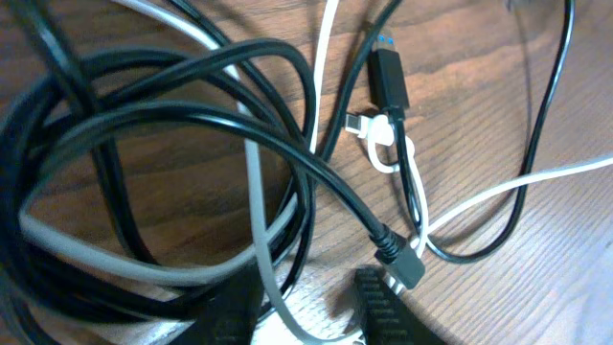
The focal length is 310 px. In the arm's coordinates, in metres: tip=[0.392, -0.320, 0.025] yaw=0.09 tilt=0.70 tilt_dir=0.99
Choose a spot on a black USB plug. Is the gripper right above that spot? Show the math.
Black USB plug: pixel (386, 75)
Spot straight below the gripper: (279, 268)
Offset right in the picture ≈ 0.048 m
Offset up in the picture ≈ 0.081 m
Picture right, in the arm's axes = (cos(yaw), sin(yaw)) = (cos(0.09), sin(0.09)) = (0.996, 0.090)
Picture up, in the arm's axes = (-sin(yaw), cos(yaw)) = (-0.090, 0.996)
Move = offset right × picture right + offset up × picture up = 0.048 × (0.996, 0.090) + 0.081 × (-0.090, 0.996) = (0.041, 0.085) m
Goal = tip + move = (0.392, -0.320) + (0.041, 0.085) = (0.433, -0.235) m
Length of the move = √(0.041² + 0.085²) = 0.094 m
Lined up (within 0.02 m)? 0.094 ≥ 0.02, so no
